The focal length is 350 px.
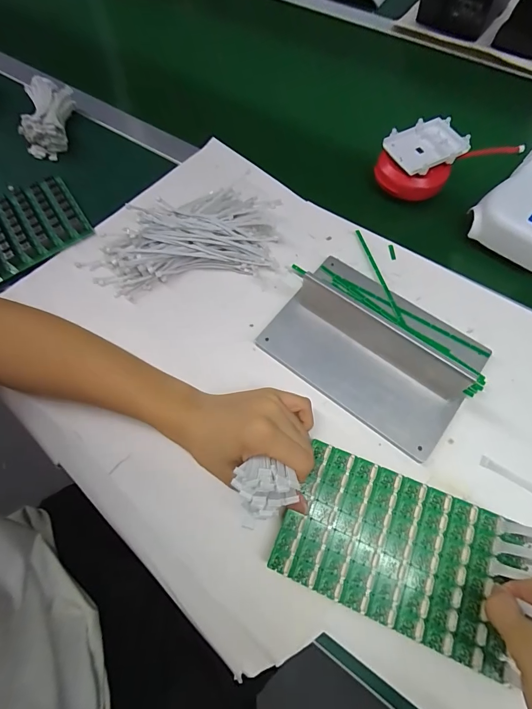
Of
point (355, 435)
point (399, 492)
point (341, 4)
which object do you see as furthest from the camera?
point (341, 4)

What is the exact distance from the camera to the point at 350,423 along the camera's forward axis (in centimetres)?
33.8

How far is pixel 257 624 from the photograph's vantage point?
0.29 meters

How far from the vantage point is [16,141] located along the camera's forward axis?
541 mm

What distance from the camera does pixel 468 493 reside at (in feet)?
1.02

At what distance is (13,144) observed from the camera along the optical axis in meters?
0.54

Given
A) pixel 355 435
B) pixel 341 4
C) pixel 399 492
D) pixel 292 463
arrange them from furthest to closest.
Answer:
pixel 341 4
pixel 355 435
pixel 399 492
pixel 292 463

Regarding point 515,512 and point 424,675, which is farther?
point 515,512

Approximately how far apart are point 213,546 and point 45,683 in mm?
164

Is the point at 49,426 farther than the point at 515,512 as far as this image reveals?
Yes

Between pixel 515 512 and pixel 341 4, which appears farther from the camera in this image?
pixel 341 4

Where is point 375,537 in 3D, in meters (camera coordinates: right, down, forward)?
(0.092, 0.152, 0.290)

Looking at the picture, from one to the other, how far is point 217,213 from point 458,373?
0.31 m

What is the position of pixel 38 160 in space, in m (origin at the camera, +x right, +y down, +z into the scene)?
(-0.320, -0.274, 0.489)

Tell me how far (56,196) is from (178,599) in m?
0.48

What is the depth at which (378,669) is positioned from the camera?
274 mm

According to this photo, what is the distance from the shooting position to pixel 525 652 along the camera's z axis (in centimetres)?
20.3

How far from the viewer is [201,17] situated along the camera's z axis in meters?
0.71

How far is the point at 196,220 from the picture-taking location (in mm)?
408

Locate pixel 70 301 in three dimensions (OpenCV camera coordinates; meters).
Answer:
(-0.225, -0.061, 0.401)

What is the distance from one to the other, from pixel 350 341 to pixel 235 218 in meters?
0.20

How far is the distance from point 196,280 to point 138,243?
3.03 inches

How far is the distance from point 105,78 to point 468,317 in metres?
0.91
